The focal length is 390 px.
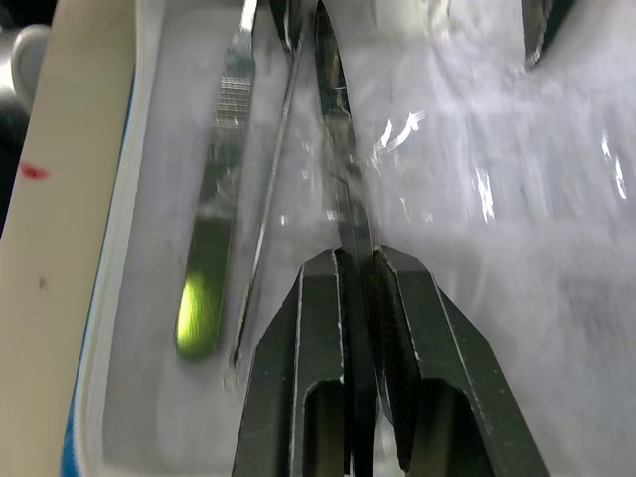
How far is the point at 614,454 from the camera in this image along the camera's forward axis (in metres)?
0.091

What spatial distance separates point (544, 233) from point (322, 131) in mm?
69

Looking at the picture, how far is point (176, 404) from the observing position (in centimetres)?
9.6

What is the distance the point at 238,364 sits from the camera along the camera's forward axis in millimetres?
98

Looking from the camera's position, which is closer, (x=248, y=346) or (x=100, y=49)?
(x=248, y=346)

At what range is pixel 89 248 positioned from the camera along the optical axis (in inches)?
4.40

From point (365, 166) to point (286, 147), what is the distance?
0.024 m

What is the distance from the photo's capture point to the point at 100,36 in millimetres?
133

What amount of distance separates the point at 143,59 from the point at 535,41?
123 millimetres

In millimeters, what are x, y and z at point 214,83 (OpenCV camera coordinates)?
(-33, -48, 123)

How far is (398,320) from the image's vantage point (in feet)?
0.225

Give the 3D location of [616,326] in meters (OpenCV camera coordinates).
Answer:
(0.077, 0.024, 0.100)

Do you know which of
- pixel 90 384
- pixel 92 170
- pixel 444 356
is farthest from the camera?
pixel 92 170

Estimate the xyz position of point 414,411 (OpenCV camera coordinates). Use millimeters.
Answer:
(15, 28, 61)

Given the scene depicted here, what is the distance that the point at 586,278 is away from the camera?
0.104 metres

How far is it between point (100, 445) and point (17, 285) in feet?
0.169

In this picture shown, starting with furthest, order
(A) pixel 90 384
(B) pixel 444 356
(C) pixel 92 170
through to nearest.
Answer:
(C) pixel 92 170 > (A) pixel 90 384 > (B) pixel 444 356

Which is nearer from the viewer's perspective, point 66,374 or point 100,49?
point 66,374

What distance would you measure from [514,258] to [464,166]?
0.030 meters

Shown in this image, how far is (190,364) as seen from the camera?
9.9cm

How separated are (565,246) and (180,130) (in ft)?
0.381

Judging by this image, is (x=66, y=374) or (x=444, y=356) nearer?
(x=444, y=356)

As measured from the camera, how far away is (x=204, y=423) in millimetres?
95
